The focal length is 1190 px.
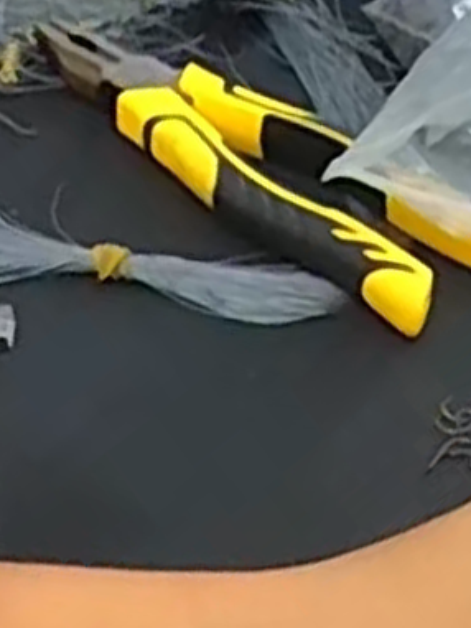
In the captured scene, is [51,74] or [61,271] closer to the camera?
[61,271]

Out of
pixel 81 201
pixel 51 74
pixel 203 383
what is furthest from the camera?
pixel 51 74

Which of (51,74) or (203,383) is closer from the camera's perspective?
(203,383)

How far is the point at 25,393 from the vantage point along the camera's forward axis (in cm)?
32.7

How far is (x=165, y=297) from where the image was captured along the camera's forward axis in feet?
1.15

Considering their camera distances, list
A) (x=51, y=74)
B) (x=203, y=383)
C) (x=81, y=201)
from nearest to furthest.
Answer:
(x=203, y=383), (x=81, y=201), (x=51, y=74)

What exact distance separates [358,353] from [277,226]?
0.05 meters

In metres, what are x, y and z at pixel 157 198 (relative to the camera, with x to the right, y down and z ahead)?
(-0.025, -0.037, 0.385)

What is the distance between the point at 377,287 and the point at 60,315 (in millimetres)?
91

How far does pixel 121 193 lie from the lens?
0.39 metres

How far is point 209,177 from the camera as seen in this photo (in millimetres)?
372

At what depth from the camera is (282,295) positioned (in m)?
0.35

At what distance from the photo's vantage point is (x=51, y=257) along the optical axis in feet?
1.16

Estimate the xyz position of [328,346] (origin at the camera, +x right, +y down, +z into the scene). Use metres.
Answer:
(0.027, 0.009, 0.337)

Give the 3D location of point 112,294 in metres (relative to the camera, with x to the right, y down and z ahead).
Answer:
(-0.035, -0.006, 0.351)

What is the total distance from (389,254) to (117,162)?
110mm

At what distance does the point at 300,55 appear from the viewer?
1.484 ft

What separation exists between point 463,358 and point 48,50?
0.660 ft

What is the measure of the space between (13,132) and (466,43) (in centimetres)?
15.9

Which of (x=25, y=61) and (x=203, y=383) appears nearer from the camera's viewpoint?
(x=203, y=383)

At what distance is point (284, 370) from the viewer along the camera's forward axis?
0.34 m

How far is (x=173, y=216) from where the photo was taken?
37.7cm

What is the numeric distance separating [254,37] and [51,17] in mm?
76
